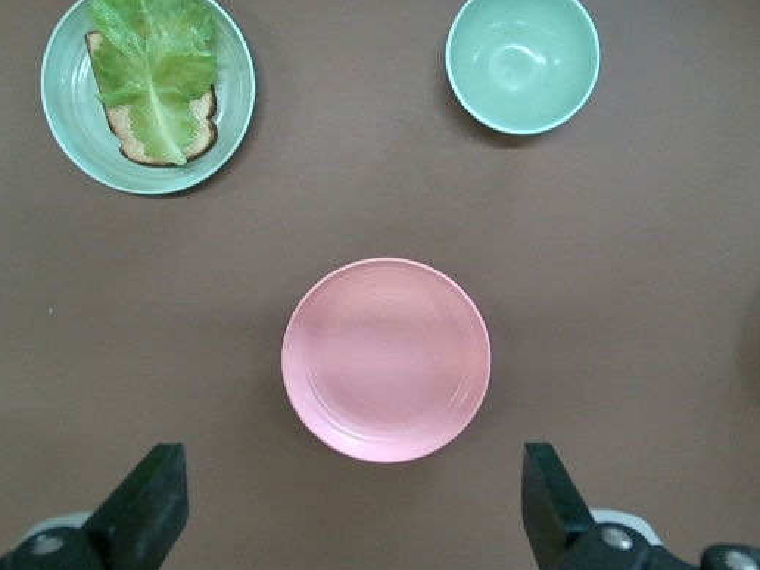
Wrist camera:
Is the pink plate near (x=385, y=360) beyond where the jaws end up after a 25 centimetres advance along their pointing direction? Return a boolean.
True
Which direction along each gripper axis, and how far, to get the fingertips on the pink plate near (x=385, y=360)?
Right: 0.3 centimetres; down: 9.1 centimetres; forward: 39.4 centimetres
